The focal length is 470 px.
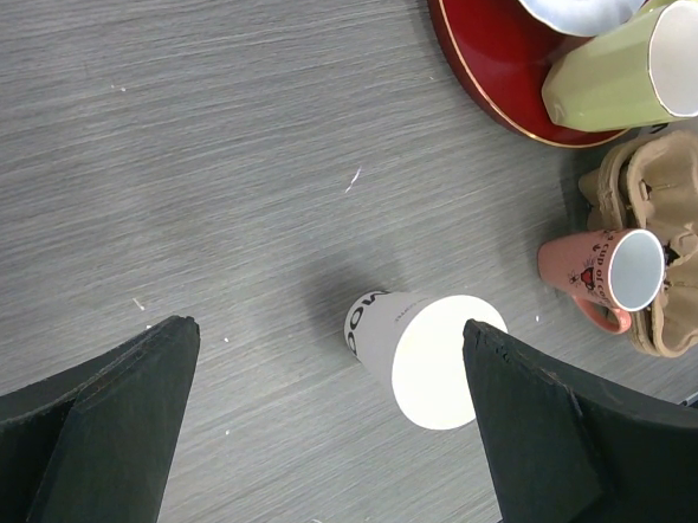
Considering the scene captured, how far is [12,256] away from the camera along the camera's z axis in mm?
287

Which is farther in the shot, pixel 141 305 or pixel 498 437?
pixel 141 305

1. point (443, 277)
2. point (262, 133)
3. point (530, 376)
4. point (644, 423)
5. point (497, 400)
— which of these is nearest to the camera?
point (644, 423)

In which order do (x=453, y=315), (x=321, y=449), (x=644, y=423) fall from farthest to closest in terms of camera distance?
(x=321, y=449) → (x=453, y=315) → (x=644, y=423)

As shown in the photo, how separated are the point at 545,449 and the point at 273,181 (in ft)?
0.96

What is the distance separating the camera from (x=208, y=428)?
346 millimetres

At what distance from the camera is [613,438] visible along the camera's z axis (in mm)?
69

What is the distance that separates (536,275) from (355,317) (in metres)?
0.21

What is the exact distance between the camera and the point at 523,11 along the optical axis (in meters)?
0.42

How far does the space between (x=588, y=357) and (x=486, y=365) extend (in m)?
0.44

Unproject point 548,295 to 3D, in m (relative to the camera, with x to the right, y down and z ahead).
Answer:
(0.201, 0.034, 0.471)

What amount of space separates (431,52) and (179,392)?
359 millimetres

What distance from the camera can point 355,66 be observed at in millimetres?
369

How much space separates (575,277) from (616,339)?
161mm

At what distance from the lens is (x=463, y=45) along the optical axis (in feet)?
1.30

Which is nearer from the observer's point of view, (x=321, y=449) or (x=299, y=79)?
(x=299, y=79)

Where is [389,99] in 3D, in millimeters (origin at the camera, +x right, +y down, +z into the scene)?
(33, -132, 383)

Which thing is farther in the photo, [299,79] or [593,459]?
[299,79]

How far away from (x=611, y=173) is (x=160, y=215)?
0.38 metres

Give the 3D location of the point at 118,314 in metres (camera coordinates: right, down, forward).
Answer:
(-0.159, 0.036, 0.315)

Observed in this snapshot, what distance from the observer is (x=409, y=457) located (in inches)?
16.59

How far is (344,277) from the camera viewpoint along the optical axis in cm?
38.0

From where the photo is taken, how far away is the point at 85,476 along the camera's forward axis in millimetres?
81
